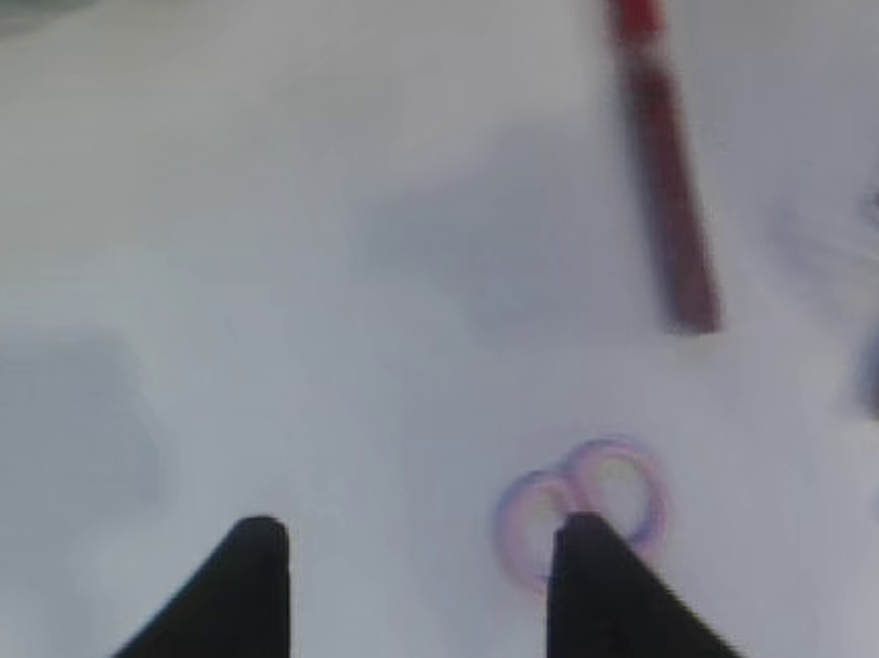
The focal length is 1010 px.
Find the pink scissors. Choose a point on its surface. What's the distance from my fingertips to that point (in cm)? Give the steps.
Where the fingertips would meet: at (421, 586), depth ≈ 12.0 cm
Pink scissors: at (541, 498), depth ≈ 29.5 cm
Forward = object depth - fingertip depth = 29.5 - 12.0 = 17.5 cm
Right of the fingertips ≈ 3.8 cm
Down from the fingertips ≈ 2.0 cm
Total distance = sqrt(forward^2 + right^2 + down^2) = sqrt(17.5^2 + 3.8^2 + 2.0^2) = 18.0 cm
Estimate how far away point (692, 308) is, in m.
0.308
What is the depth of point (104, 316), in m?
0.284
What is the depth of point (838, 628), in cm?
30.6
